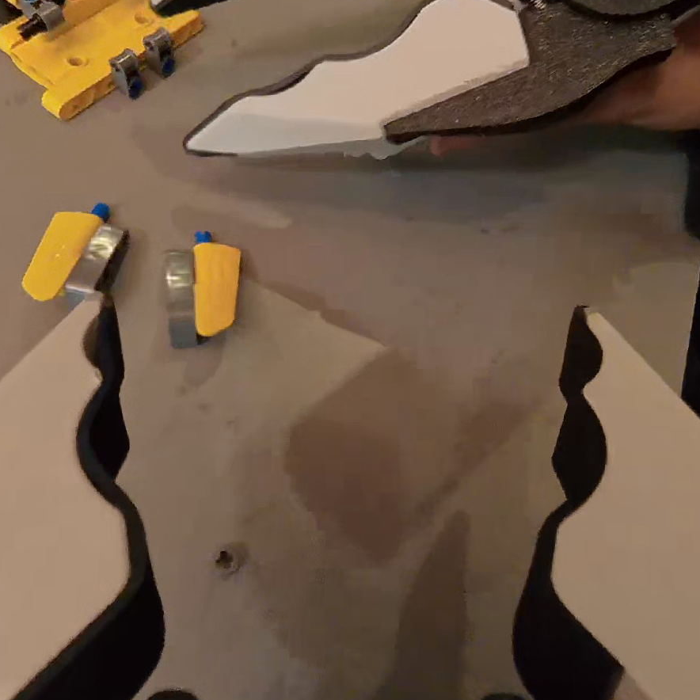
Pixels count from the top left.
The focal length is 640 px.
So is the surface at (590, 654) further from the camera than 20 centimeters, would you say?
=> no
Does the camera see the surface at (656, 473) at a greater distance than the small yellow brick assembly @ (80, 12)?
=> no
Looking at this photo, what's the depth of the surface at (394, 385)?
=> around 20.3 centimeters
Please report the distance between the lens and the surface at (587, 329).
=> around 12.2 centimeters
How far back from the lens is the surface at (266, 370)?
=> around 19.7 centimeters
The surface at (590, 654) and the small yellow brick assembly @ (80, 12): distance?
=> around 25.4 centimeters
